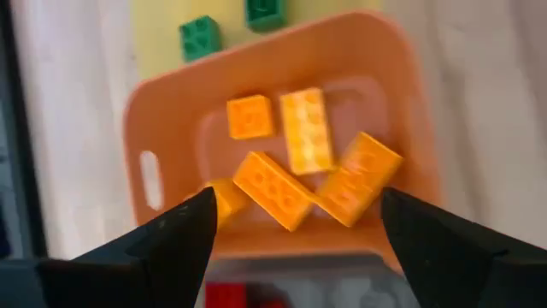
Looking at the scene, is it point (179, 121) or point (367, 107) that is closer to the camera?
point (367, 107)

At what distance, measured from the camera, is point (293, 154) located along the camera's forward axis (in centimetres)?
21.6

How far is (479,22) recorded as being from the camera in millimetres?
190

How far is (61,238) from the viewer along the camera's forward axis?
1.161ft

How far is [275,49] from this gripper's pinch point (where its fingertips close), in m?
0.103

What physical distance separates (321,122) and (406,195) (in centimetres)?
12.3

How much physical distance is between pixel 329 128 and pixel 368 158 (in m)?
0.041

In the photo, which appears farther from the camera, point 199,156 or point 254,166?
point 199,156

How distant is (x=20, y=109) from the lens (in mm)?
367

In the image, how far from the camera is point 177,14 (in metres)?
0.281

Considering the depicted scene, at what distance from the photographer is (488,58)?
18.9 cm

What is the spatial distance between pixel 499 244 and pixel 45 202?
0.468 m

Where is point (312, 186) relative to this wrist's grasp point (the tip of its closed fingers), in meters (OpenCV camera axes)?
(0.019, 0.005, 0.114)

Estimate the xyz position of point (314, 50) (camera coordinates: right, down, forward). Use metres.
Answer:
(0.024, -0.067, 0.173)

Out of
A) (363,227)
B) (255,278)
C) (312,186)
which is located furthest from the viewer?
(255,278)

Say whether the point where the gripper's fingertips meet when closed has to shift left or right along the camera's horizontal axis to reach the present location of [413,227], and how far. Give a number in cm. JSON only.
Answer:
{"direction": "right", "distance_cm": 3.3}

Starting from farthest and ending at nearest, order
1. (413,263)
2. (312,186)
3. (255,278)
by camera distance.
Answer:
1. (255,278)
2. (312,186)
3. (413,263)

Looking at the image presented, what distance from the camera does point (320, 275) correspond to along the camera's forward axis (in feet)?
0.766

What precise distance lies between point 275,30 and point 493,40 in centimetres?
16.1

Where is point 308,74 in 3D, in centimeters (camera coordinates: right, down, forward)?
(2.5, -6.1, 20.7)

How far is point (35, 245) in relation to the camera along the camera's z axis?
14.01 inches

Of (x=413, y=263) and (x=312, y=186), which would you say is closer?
(x=413, y=263)

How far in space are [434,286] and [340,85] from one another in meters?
0.167

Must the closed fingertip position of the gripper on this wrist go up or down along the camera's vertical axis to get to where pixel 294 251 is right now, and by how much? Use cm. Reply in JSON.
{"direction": "down", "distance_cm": 4.5}

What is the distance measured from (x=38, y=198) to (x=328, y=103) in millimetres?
399

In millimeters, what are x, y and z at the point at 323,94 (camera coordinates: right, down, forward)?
(37, -49, 218)

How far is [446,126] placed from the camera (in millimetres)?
198
